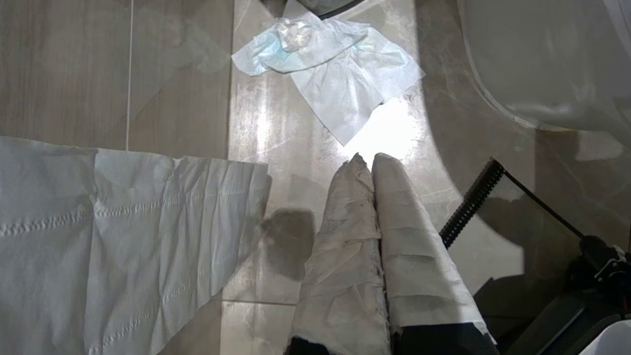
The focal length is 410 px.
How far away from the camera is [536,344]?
1.310 ft

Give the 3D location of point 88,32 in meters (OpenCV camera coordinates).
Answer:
(-0.172, -0.109, 0.308)

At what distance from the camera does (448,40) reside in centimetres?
63.0

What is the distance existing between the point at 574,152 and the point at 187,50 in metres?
0.595

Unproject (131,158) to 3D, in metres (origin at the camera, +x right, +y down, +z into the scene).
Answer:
(-0.080, -0.008, 0.177)

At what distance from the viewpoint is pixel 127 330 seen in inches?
7.24

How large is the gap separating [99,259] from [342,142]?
51.0 centimetres

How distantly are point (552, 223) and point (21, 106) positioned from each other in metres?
0.685

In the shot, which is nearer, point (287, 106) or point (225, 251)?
point (225, 251)

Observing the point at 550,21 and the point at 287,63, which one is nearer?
the point at 550,21

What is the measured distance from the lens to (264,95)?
65.7cm

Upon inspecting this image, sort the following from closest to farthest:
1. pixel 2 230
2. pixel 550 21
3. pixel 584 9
pixel 2 230 → pixel 584 9 → pixel 550 21

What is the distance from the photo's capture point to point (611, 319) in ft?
1.169

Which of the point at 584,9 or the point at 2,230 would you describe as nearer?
the point at 2,230

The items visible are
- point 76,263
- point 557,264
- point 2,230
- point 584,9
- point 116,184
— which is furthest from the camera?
point 557,264

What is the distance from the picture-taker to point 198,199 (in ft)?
0.851

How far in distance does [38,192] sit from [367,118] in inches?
21.64

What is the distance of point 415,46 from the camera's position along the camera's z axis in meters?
0.634

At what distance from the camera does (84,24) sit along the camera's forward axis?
30.4 cm

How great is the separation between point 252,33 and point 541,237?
57.2 centimetres

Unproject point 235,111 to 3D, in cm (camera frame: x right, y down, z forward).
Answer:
(-13.1, -10.7, 66.0)

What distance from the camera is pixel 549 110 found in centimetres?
53.9

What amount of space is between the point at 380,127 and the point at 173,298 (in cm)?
47.1
